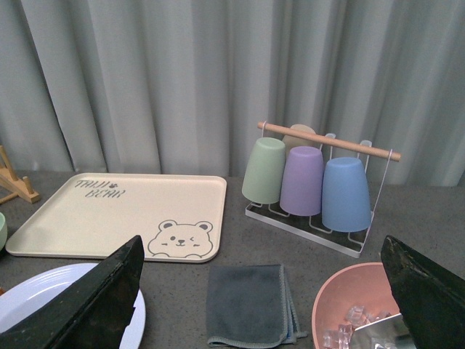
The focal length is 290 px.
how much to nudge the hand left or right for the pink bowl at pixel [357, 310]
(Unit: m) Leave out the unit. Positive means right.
0.151
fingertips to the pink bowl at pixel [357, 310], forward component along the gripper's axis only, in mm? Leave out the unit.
160
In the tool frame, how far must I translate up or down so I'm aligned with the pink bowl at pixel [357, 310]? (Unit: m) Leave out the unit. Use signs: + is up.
-0.262
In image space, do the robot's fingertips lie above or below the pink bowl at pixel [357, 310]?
above
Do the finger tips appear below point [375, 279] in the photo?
no
